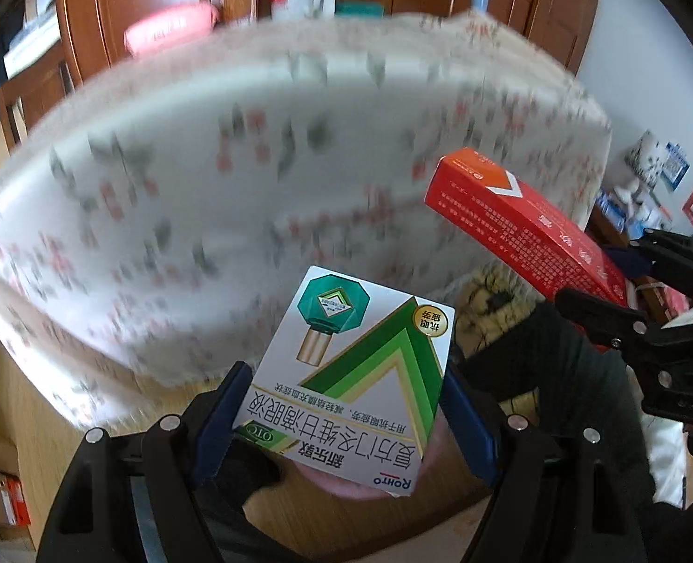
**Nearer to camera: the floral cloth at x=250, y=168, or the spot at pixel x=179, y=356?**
The floral cloth at x=250, y=168

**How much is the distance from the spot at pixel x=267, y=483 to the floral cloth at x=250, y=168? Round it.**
71 cm

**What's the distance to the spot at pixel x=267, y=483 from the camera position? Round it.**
57 cm

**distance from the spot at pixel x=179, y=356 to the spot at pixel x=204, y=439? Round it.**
35 cm

